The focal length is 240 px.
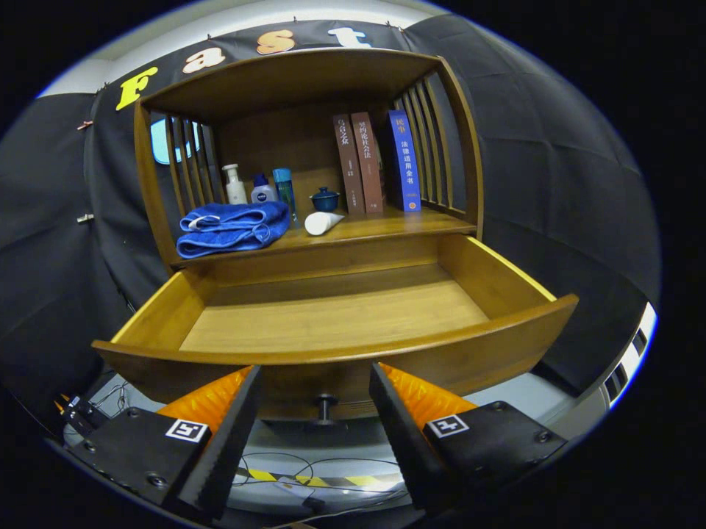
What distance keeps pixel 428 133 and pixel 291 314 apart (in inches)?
19.74

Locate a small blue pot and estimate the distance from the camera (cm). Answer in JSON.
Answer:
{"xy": [324, 198], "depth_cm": 53.1}

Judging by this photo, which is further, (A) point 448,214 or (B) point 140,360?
(A) point 448,214

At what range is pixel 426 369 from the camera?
162 mm

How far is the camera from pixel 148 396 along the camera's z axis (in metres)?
0.166

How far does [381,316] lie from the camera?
1.126 feet

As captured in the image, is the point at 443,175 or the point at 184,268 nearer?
the point at 184,268

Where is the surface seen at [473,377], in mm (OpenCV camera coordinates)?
(117, 115, 179)

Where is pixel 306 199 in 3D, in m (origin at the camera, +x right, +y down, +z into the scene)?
(-0.124, -0.208, 0.635)

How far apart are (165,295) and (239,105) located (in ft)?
1.716

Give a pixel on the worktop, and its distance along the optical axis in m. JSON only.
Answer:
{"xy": [383, 224], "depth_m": 0.412}

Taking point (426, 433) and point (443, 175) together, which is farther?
point (443, 175)

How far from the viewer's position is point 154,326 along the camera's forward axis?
230 millimetres

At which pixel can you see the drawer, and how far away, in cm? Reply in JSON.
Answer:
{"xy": [339, 312], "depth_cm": 35.7}

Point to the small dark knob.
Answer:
(324, 405)

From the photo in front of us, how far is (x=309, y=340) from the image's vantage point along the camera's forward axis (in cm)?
30.3

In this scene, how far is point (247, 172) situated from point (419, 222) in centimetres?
49.1

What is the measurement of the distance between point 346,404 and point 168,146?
1.898 feet

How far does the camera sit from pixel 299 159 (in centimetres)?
58.4

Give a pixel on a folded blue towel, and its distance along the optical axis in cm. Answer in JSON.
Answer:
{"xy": [232, 227], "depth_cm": 33.3}

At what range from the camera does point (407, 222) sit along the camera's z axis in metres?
0.414

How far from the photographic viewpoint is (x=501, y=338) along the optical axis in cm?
15.7
